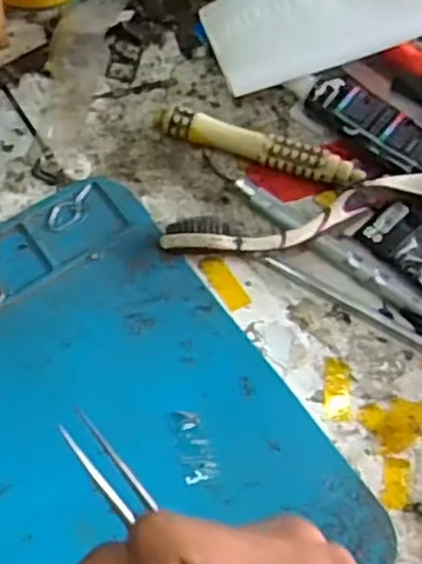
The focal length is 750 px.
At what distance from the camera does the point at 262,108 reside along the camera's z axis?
353 millimetres

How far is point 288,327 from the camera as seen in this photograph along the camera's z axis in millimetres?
303

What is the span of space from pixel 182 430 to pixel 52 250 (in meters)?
0.092

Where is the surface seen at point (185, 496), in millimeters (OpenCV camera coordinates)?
(-10, 79, 270)

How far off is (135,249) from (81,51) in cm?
9.9

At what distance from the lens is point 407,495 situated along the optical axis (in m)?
0.275

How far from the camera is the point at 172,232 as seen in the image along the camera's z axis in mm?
308

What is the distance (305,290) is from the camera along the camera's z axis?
12.24 inches

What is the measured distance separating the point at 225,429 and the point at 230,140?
127mm

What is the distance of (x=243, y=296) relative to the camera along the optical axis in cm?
30.7

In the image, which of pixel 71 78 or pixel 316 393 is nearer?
pixel 316 393

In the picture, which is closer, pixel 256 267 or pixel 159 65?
pixel 256 267

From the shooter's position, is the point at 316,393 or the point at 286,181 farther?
the point at 286,181

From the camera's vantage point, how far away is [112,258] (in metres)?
0.306

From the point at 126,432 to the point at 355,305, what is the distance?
0.107m

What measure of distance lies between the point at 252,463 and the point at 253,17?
0.196 metres

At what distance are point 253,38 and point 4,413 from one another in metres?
0.196

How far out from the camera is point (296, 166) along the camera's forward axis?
328mm

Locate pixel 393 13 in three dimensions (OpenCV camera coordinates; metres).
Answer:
(0.078, -0.115, 0.339)

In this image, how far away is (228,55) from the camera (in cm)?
34.0

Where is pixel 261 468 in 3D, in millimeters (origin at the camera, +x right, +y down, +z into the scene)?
(18, 69, 277)
